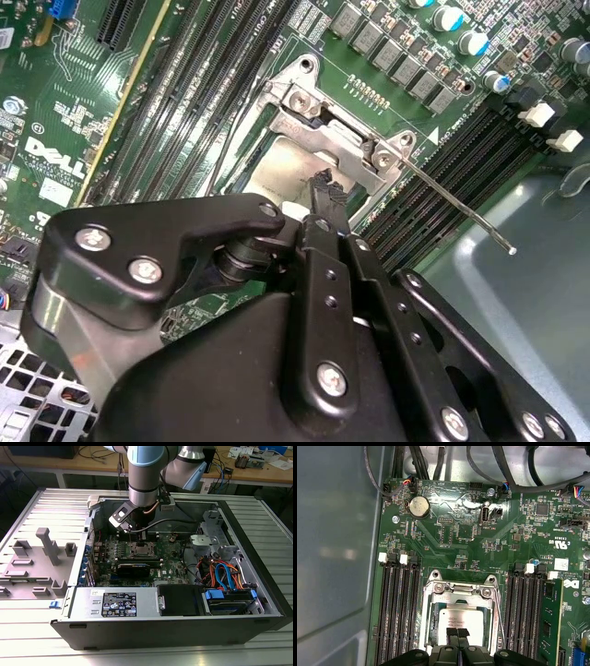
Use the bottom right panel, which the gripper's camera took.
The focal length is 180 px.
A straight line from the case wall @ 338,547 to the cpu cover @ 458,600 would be 11 cm long.
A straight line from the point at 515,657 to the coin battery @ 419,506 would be 15 cm long.
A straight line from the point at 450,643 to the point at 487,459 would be 19 cm long.
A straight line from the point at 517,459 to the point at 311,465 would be 19 cm long.
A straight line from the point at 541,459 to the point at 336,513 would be 21 cm long.
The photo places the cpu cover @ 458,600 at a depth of 17 cm.
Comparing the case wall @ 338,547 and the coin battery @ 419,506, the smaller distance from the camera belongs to the case wall.
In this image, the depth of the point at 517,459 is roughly 20 cm.
